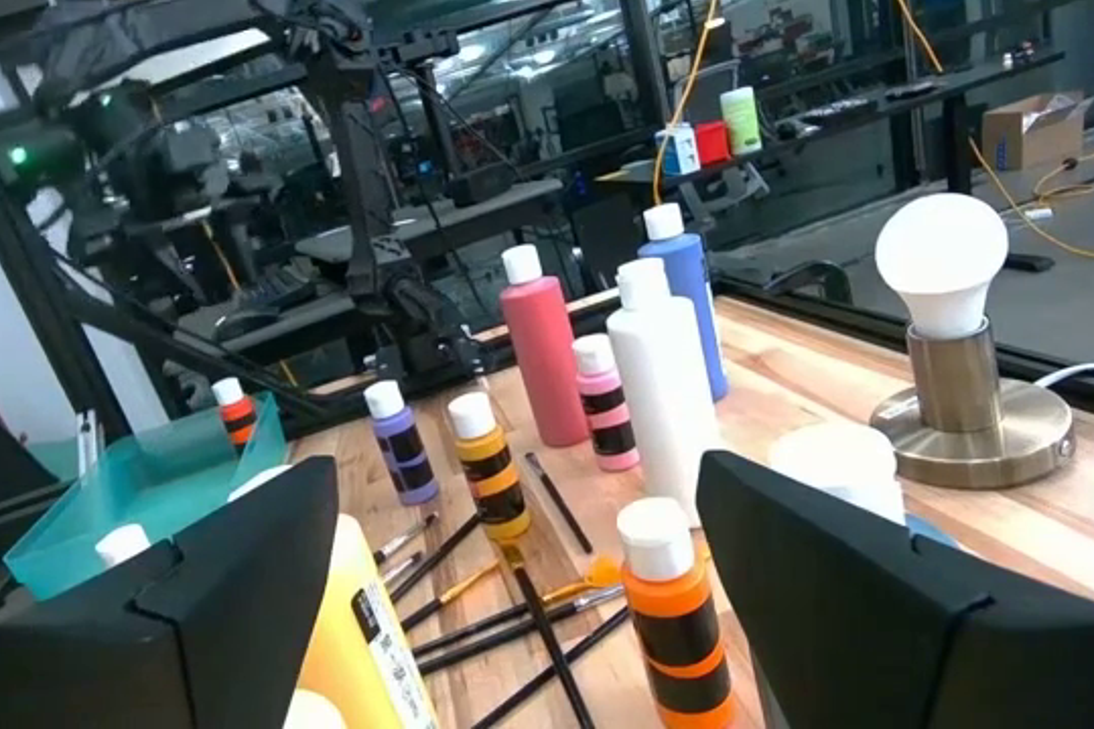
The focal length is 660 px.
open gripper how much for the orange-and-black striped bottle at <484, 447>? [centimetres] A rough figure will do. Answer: 3 cm, roughly.
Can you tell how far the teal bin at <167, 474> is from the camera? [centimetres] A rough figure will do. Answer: About 74 cm.
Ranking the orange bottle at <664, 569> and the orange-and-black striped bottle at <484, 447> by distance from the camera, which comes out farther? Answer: The orange-and-black striped bottle is more distant.
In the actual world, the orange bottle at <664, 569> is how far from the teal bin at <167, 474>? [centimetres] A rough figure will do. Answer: Roughly 65 cm in a straight line.
